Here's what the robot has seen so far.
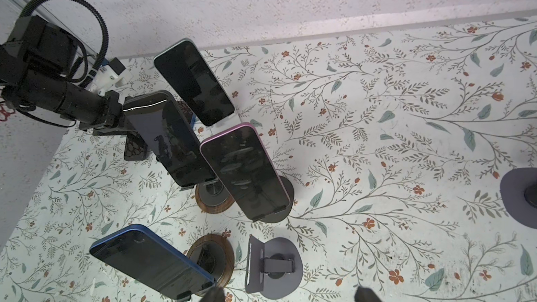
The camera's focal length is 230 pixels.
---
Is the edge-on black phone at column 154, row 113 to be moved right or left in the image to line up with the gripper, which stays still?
right

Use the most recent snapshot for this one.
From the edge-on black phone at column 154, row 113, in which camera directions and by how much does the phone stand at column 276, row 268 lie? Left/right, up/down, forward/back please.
right 161 millimetres, down 200 millimetres, forward 14 millimetres

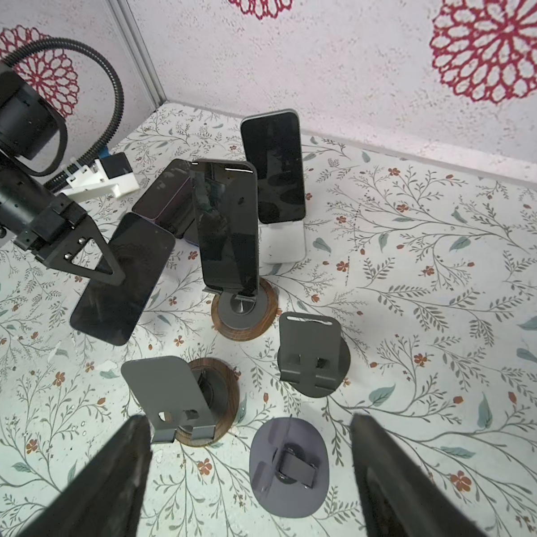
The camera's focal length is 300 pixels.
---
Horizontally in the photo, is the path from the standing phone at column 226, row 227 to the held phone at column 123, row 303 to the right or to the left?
left

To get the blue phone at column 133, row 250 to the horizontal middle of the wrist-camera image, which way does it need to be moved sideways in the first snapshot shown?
right

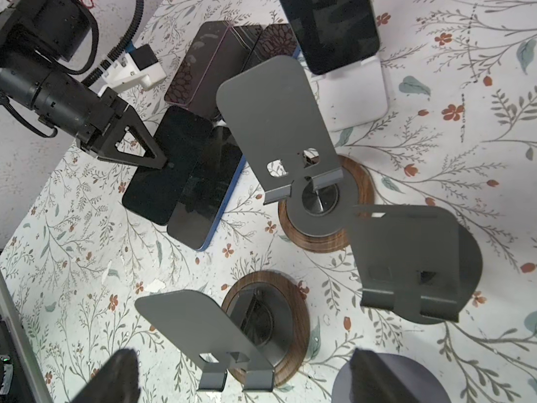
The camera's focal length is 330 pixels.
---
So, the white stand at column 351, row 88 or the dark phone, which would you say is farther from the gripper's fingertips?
the dark phone

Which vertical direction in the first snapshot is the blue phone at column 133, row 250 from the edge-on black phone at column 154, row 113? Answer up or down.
down

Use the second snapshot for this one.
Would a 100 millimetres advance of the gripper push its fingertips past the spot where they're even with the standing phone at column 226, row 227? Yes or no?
no

